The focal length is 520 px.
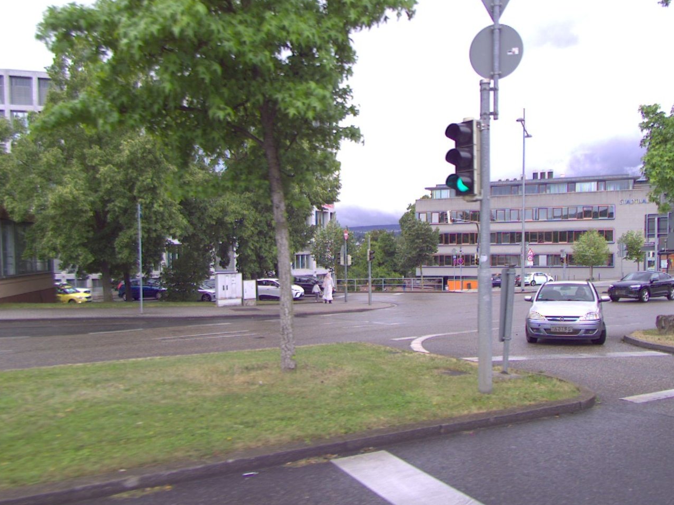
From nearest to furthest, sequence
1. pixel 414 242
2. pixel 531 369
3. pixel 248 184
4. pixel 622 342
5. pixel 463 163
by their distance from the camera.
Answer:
1. pixel 463 163
2. pixel 248 184
3. pixel 531 369
4. pixel 622 342
5. pixel 414 242

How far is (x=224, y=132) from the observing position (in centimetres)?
680

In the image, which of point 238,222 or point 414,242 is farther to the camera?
point 414,242

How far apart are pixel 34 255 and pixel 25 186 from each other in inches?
155

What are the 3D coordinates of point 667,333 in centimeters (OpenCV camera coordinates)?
(718, 170, 1116)

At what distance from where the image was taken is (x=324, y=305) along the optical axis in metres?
23.4

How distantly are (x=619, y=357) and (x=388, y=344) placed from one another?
13.7 ft

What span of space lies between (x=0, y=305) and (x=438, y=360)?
1766cm

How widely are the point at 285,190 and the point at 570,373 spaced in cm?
496

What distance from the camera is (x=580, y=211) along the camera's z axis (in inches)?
2873

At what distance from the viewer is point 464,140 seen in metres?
5.77

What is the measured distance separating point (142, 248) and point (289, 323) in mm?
18680

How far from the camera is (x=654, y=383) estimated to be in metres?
6.95

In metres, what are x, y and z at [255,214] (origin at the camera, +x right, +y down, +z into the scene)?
(-3.91, -1.75, 24.87)

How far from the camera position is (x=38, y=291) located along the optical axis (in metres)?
25.4

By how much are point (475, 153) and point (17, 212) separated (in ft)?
66.6

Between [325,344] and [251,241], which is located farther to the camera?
[251,241]

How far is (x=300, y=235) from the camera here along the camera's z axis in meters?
26.7

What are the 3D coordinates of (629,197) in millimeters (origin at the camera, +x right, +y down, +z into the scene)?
(40033, -7157, 70785)

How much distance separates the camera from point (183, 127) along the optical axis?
631 cm

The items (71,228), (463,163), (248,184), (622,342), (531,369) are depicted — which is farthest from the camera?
(71,228)

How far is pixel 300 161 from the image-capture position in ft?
22.1

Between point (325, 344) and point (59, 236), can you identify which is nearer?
point (325, 344)
